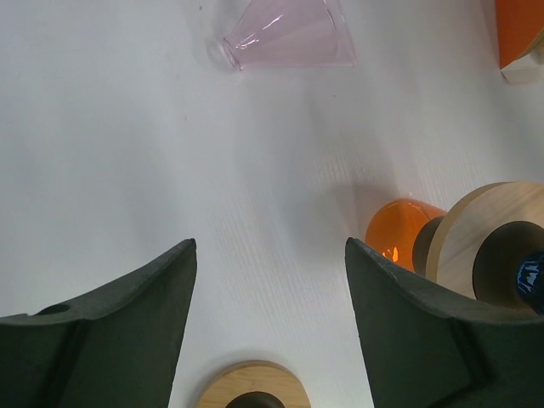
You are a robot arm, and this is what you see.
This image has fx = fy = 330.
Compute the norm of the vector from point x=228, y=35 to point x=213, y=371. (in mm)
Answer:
about 323 millimetres
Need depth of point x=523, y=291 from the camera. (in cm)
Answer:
about 18.1 centimetres
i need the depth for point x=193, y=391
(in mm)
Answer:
about 321 millimetres
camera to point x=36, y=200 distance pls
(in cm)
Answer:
about 28.9 centimetres
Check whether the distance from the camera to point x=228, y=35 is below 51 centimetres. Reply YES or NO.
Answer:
YES
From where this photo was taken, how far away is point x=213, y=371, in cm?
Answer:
about 32.4 centimetres
